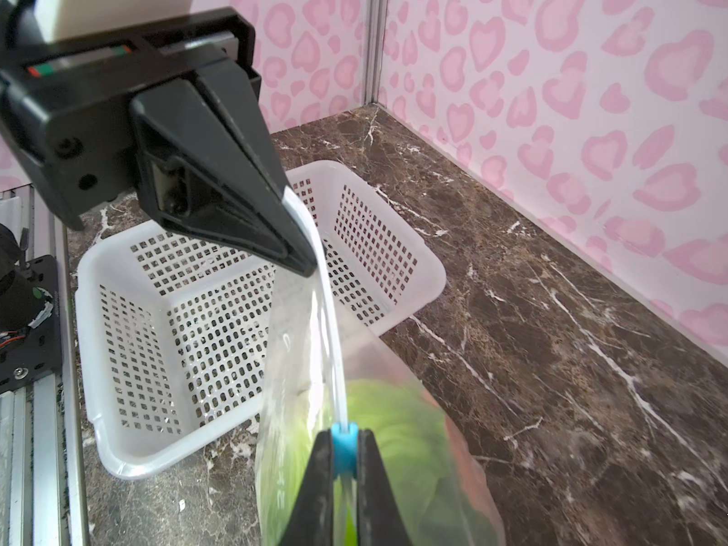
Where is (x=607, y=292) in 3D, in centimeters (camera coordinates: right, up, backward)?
(35.9, -2.8, -48.3)

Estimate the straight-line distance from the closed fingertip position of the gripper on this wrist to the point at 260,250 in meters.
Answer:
0.084

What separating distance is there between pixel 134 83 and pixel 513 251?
0.529 meters

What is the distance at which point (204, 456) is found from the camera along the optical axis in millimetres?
311

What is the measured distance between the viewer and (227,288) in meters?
0.428

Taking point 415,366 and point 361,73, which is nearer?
point 415,366

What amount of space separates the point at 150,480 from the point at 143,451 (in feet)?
0.287

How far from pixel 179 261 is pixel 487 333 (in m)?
0.422

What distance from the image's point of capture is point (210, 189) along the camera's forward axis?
0.135 m

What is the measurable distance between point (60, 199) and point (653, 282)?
0.662 meters

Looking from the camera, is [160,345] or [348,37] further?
[348,37]

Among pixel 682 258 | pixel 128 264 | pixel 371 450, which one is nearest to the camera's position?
pixel 371 450

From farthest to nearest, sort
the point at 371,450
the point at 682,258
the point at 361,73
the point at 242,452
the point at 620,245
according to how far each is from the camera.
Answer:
1. the point at 361,73
2. the point at 620,245
3. the point at 682,258
4. the point at 242,452
5. the point at 371,450

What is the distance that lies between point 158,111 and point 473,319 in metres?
0.420

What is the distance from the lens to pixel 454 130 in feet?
2.205

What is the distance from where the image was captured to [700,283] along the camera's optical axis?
44.7 centimetres

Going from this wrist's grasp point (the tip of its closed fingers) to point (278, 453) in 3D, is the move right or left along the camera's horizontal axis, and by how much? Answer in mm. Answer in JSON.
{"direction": "left", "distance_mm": 33}

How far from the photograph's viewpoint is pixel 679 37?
382mm

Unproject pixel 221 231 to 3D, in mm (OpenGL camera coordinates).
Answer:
(-65, 17, -135)

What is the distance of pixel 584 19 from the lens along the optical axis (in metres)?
0.442

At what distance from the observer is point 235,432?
1.071ft

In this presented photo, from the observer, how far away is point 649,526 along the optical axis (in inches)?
12.40

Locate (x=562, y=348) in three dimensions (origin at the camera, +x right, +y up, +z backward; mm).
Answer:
(257, -93, -421)

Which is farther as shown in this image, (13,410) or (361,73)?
(361,73)

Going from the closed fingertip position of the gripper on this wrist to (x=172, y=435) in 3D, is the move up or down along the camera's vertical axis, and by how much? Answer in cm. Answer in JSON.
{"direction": "down", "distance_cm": 10.0}

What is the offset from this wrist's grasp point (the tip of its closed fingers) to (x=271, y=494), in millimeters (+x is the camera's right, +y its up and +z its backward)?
(-33, -42, -40)

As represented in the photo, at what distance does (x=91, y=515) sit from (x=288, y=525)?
37.1cm
